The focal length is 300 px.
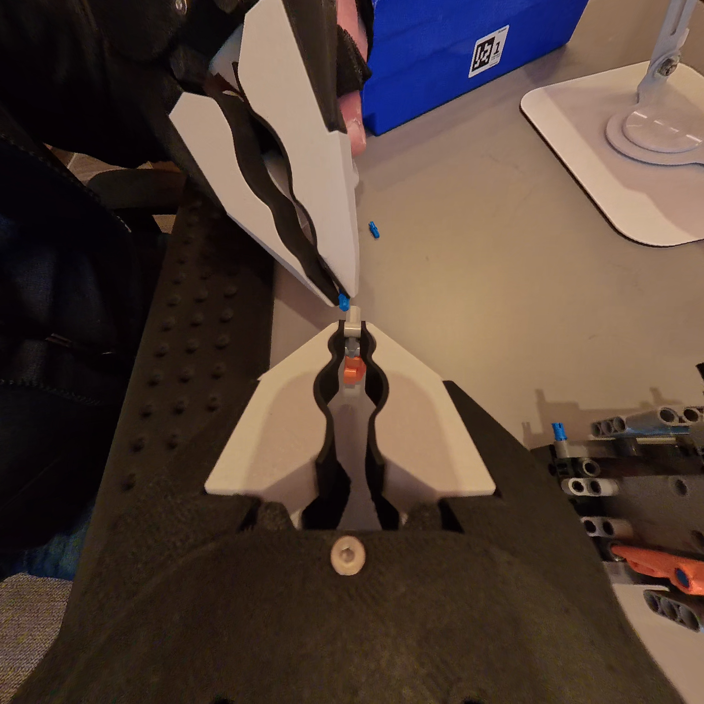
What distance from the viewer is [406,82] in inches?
11.18

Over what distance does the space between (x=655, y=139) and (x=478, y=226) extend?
6.66 inches

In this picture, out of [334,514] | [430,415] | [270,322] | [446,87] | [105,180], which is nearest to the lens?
[430,415]

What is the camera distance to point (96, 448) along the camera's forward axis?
10.22 inches

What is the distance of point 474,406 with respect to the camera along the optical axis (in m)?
0.085

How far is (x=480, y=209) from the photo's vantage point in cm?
25.9

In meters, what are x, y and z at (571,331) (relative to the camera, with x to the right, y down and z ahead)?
(0.151, -0.014, 0.204)

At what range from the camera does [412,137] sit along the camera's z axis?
12.27 inches

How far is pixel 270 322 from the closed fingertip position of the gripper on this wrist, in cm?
10.4

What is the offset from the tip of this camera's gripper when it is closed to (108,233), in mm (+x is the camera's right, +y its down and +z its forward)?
(-213, -89, 105)

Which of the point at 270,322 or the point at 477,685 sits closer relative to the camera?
the point at 477,685

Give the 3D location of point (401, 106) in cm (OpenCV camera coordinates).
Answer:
(5.1, -25.2, 30.3)

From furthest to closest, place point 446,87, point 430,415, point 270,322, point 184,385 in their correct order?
1. point 446,87
2. point 270,322
3. point 184,385
4. point 430,415

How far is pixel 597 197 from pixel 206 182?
29.5cm

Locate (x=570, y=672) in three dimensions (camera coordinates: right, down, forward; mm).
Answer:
(28, 42, 38)

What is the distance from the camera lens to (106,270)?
25.6 cm

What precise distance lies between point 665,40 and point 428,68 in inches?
8.01

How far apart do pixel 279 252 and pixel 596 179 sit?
0.288 m

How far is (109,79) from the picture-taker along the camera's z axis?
25.0 cm

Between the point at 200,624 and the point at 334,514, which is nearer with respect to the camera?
the point at 200,624

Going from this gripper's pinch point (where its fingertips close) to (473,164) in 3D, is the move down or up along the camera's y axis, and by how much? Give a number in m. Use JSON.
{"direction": "up", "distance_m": 0.165}

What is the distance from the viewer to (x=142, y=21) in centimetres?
10.5

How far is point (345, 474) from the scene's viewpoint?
18.3cm

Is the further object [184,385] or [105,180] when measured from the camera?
[105,180]

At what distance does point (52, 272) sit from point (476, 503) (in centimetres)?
30.6

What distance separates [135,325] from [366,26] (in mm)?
275

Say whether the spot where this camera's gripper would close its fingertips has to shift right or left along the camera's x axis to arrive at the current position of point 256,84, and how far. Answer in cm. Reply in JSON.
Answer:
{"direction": "left", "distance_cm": 3.5}
